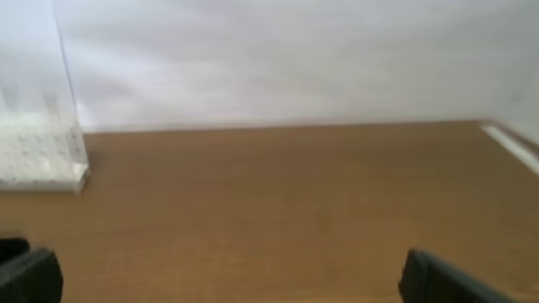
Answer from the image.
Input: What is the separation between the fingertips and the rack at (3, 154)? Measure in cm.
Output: 44 centimeters
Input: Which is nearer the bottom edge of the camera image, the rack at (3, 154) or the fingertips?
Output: the fingertips
